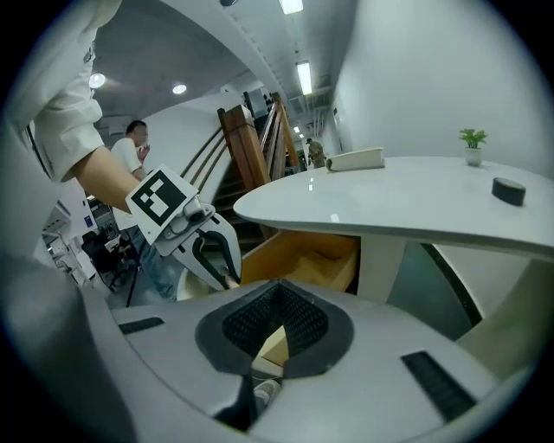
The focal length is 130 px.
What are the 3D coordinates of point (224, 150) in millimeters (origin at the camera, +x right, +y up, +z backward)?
(-1317, 1560, -2747)

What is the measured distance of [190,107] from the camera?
1.844 meters

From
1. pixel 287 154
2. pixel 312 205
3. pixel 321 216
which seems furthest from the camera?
pixel 287 154

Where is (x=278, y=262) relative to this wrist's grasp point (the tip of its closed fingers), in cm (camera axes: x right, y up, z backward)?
(0.0, -9.7, -29.7)

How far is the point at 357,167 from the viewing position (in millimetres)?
317

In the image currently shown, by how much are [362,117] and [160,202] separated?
7.800 ft

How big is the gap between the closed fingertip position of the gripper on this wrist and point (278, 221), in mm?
66

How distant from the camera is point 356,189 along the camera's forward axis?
172mm

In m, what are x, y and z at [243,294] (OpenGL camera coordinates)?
(-0.025, -0.055, -0.080)

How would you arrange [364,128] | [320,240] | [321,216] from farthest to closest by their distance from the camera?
1. [364,128]
2. [320,240]
3. [321,216]

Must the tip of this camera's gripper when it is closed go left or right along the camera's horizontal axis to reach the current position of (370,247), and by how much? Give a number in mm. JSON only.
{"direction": "right", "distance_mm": 160}

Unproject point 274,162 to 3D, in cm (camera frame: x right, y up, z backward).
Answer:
(-6.9, 67.2, -155.2)

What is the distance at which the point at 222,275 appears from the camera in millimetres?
189

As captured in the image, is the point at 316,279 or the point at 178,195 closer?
the point at 178,195

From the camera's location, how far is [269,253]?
0.380 m

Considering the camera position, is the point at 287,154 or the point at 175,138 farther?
the point at 287,154

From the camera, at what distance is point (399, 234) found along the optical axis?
0.078 meters

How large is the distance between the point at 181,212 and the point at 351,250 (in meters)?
0.297

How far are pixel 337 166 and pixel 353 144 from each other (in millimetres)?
2575

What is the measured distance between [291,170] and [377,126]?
1.461m

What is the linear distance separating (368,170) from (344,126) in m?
3.091

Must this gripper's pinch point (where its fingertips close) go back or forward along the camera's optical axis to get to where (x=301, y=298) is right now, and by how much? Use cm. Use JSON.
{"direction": "back", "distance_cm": 2.9}

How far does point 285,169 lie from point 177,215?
7.585 feet

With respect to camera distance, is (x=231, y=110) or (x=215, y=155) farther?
(x=215, y=155)

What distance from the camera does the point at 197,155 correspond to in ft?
6.675

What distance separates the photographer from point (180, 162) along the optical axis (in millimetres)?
1706

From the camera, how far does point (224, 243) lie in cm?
19.3
